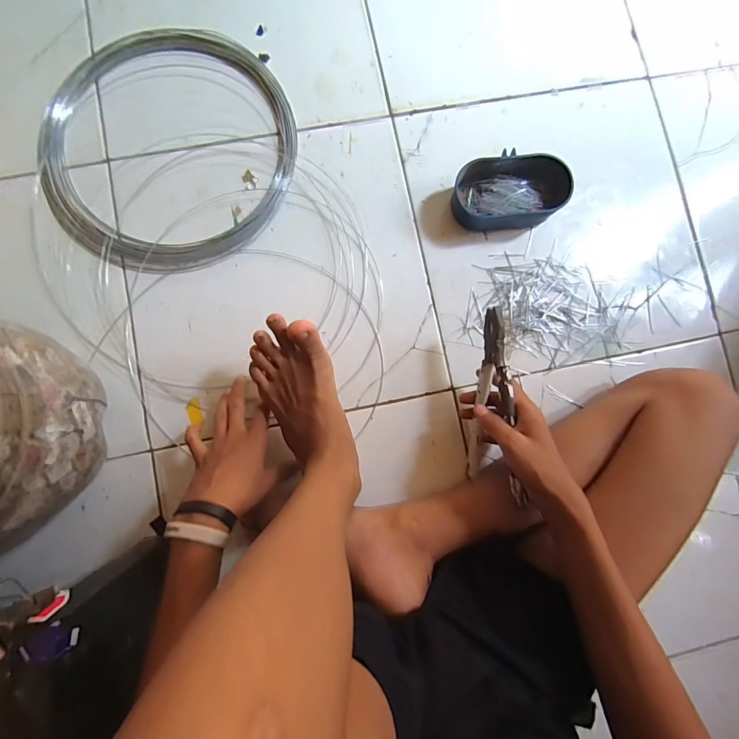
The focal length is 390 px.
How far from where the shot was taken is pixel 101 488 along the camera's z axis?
1.590 feet

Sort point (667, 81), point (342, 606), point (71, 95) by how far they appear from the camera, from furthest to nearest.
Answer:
point (667, 81) → point (71, 95) → point (342, 606)

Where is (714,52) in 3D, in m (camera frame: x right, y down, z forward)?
(0.536, -0.491, 0.610)

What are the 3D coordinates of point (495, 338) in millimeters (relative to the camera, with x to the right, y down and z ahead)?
(147, -36, 458)

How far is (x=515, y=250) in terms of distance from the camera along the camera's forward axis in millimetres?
552

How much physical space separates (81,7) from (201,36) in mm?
177

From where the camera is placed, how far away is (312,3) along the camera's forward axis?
1.899 ft

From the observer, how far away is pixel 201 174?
0.54m

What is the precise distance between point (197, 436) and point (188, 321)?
6.43 inches

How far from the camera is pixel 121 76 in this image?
1.787 feet

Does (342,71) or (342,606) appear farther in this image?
(342,71)

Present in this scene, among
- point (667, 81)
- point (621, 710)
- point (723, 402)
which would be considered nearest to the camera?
point (621, 710)

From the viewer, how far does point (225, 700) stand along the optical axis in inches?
4.98

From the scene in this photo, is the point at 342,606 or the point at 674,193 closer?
the point at 342,606

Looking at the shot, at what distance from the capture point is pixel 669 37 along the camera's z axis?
2.004ft

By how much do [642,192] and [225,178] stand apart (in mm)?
594

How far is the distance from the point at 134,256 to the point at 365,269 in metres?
0.30

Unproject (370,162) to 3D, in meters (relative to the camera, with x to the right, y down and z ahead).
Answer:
(0.001, -0.291, 0.553)

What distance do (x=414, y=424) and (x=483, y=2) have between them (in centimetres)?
64.3

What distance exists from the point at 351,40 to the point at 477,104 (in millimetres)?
206

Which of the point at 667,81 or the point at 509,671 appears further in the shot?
the point at 667,81

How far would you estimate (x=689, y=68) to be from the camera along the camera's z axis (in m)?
0.60

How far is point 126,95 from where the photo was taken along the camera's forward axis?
0.54 meters
